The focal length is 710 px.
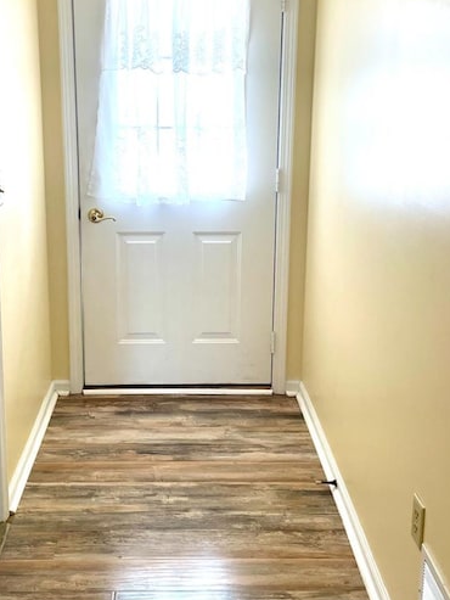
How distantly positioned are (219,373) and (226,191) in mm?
912

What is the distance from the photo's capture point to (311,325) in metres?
3.28

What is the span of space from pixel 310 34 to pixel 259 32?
0.22 metres

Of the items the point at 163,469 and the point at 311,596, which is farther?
the point at 163,469

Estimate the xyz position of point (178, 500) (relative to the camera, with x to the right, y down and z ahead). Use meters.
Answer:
(-0.18, 0.74, 2.67)

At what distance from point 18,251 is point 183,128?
937 mm

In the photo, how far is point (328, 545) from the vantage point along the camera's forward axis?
246cm

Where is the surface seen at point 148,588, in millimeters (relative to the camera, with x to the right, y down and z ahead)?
(-237, 883, 2220)

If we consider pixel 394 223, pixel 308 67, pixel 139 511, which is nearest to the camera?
pixel 394 223

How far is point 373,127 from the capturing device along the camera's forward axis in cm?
221

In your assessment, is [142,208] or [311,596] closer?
[311,596]

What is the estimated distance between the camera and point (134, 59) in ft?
9.85

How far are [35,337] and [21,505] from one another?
731 mm

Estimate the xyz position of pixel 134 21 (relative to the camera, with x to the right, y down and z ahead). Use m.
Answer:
(-0.39, -1.20, 2.96)

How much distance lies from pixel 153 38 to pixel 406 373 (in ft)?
6.12

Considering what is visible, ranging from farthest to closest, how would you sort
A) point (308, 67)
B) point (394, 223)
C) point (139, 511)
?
point (308, 67) → point (139, 511) → point (394, 223)

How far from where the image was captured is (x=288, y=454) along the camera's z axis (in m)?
3.03

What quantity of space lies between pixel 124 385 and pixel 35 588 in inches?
54.7

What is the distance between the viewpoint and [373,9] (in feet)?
7.22

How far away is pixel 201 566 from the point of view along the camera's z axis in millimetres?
2326

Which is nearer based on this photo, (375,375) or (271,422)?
(375,375)

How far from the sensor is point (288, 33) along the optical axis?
3.07m

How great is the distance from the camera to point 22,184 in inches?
107
